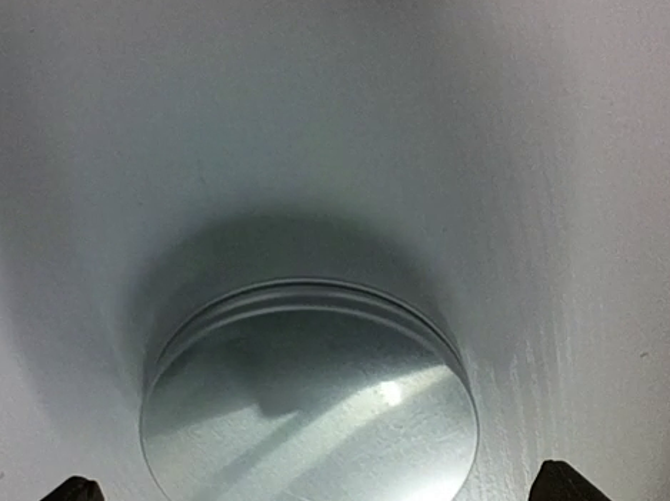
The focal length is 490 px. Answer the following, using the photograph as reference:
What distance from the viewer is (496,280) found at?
0.11 meters

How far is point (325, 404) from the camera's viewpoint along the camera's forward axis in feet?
0.35

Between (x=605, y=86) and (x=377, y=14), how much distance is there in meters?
0.05

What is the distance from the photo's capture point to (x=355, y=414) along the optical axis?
0.11m

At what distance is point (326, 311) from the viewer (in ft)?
0.33

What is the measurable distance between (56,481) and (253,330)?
0.318 feet

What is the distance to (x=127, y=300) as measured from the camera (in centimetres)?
10.8

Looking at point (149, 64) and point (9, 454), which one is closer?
point (149, 64)

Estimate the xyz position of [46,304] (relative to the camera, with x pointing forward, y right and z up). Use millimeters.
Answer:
(108, -72, -13)

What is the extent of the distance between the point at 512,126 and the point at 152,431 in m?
0.11

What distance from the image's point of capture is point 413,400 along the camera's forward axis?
0.11 metres

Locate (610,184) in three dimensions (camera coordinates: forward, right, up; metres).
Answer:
(0.103, 0.065, 0.016)

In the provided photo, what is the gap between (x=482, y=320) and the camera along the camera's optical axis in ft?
0.37

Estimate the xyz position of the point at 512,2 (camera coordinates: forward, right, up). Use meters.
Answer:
(0.089, 0.037, 0.052)

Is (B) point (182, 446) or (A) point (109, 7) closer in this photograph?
(A) point (109, 7)

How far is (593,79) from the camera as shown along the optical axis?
9.5 cm

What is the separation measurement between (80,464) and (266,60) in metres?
0.13

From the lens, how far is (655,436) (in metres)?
0.13

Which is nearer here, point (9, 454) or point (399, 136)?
point (399, 136)

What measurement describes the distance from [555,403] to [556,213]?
55mm

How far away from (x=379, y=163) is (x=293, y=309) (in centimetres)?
3.5
